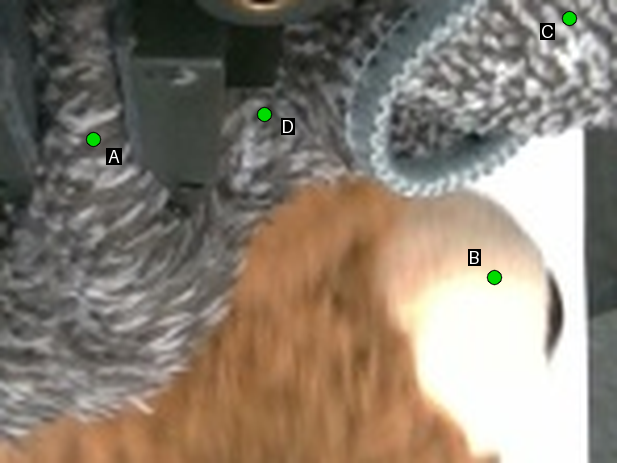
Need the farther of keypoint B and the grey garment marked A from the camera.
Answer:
That's keypoint B.
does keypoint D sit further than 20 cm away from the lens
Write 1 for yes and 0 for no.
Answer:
0
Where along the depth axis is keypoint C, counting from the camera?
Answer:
Maybe 9.2 cm.
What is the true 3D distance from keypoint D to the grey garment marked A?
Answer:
About 2.1 cm apart.
